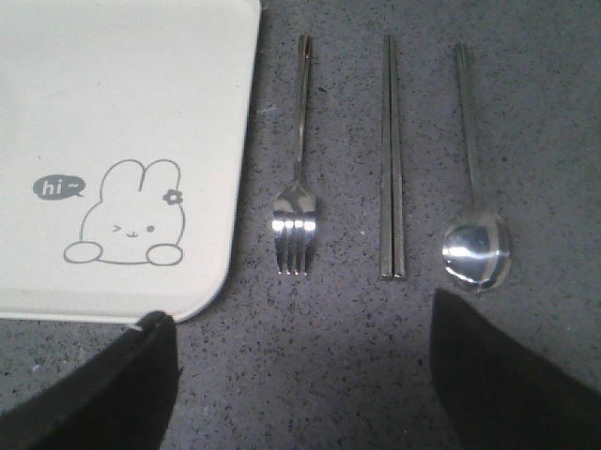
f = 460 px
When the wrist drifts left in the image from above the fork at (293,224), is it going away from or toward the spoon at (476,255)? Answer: away from
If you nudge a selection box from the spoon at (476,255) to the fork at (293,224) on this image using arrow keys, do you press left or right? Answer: left
